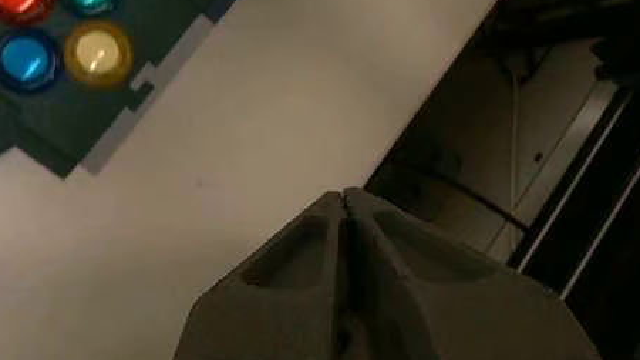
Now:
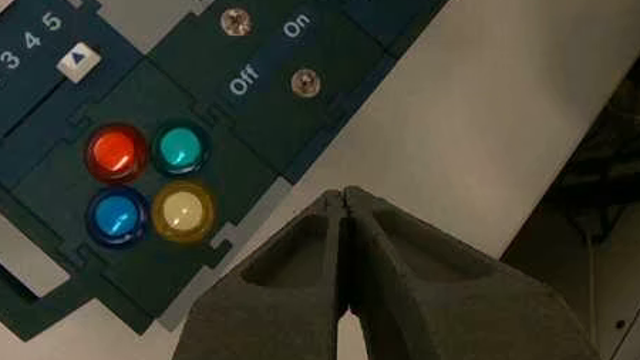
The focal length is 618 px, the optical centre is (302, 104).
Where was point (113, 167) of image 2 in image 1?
[16, 8]
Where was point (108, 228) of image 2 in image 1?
[18, 73]
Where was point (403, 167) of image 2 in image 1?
[332, 7]
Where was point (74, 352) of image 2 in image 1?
[1, 201]
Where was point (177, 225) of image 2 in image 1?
[93, 68]
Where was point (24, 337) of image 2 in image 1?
out of view
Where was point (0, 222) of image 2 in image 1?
out of view
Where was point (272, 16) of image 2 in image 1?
out of view
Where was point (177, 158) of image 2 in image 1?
out of view
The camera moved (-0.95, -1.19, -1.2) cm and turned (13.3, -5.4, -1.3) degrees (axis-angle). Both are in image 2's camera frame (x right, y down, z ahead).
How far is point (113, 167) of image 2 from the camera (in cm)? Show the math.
Same point in image 1: (16, 8)
Lens distortion: small
With the camera's turn undone = (16, 8) rotated by (-13.3, 5.4, 1.3) degrees = (87, 148)
Disparity in x = 87 - 113 = -26 px
Pixels from centre = 87 - 302 = -215 px
Depth = (focal length × move right - pixels from centre × move ahead) / disparity = (618 × (-0.95) - (-215) × (-1.2)) / (-26) = (-587.1 - 258) / (-26) = -845.1 / (-26) = 32.5 cm
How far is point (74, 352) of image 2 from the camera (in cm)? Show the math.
Same point in image 1: (1, 201)
Lens distortion: small
With the camera's turn undone = (1, 201) rotated by (-13.3, 5.4, 1.3) degrees = (50, 342)
Disparity in x = 50 - 74 = -24 px
Pixels from centre = 50 - 302 = -252 px
Depth = (focal length × move right - pixels from centre × move ahead) / disparity = (618 × (-0.95) - (-252) × (-1.2)) / (-24) = (-587.1 - 302.4) / (-24) = -889.5 / (-24) = 37.1 cm
